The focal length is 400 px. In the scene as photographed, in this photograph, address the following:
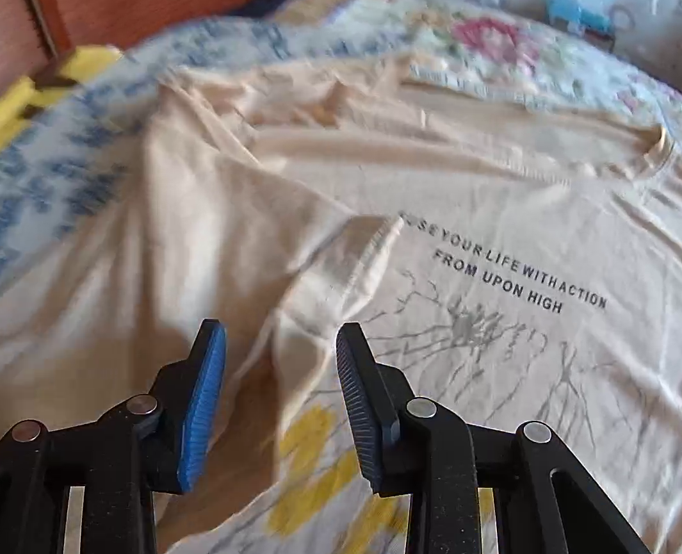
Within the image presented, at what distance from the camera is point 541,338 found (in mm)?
143

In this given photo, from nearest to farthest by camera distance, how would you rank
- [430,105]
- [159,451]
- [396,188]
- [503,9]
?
[159,451] < [396,188] < [430,105] < [503,9]

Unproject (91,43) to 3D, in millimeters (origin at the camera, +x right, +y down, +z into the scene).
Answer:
(-515, -486, 601)

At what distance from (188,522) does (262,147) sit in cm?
17.5

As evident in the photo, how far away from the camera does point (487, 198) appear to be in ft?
0.59

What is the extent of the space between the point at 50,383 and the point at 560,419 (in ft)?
0.64

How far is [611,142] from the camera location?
20.9 centimetres

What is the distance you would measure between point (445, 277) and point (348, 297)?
4.2 cm

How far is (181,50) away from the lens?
28.8 centimetres

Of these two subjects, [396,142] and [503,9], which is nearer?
[396,142]

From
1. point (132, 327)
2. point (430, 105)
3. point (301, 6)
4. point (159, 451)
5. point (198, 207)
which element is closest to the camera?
point (159, 451)

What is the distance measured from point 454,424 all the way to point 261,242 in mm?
108

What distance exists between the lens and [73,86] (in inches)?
16.20

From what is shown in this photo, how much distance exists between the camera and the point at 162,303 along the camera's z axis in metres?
0.14

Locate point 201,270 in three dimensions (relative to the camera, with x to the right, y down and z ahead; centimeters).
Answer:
(-5.4, -0.2, 14.8)

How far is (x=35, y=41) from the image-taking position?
49.6cm

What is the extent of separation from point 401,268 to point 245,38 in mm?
264

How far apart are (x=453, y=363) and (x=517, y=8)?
1961mm

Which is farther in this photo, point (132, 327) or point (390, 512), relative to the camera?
point (132, 327)

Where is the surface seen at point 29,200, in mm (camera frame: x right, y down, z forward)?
(-191, -42, 185)

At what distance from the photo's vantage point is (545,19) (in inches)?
52.74

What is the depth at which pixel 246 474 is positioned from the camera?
112 millimetres

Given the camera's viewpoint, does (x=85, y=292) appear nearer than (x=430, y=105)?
Yes
